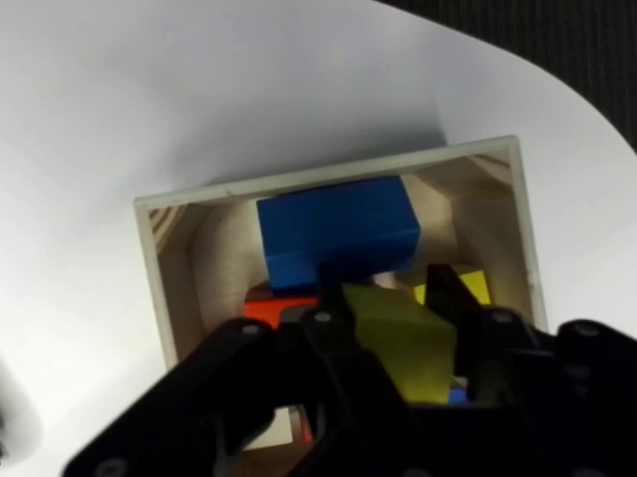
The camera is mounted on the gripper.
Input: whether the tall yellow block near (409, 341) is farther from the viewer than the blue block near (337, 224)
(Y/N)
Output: N.
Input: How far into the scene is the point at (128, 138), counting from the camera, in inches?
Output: ~8.5 inches.
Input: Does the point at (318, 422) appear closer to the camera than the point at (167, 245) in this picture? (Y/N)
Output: Y.
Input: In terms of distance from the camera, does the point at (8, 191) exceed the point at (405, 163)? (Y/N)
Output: Y.
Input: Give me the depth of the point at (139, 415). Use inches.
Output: ~3.5 inches.
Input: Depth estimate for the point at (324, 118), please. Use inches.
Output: ~8.9 inches.
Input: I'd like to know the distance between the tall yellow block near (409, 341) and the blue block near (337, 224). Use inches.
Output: ~2.5 inches.
